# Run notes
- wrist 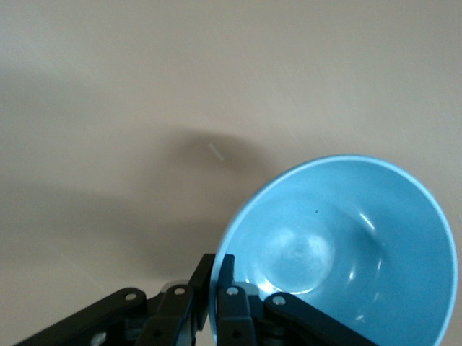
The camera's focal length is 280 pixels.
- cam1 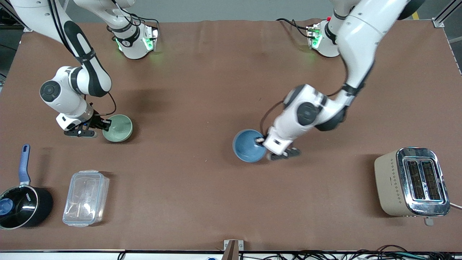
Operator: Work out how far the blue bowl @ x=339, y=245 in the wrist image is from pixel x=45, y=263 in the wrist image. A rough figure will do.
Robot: Approx. 9 inches
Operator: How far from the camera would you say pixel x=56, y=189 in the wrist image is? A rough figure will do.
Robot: Approx. 8 inches
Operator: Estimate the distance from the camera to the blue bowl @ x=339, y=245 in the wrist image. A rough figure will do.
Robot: Approx. 8 inches
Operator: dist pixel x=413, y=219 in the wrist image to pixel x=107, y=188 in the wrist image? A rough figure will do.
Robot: Approx. 8 inches
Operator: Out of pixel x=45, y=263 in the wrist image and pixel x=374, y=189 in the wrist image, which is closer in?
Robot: Pixel x=374, y=189 in the wrist image
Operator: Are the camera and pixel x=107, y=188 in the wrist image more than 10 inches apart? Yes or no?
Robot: No
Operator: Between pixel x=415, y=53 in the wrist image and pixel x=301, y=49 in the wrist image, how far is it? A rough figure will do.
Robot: Approx. 4 inches
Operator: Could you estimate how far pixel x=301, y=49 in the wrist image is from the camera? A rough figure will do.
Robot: Approx. 9 inches
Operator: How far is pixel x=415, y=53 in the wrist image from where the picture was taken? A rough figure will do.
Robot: Approx. 10 inches
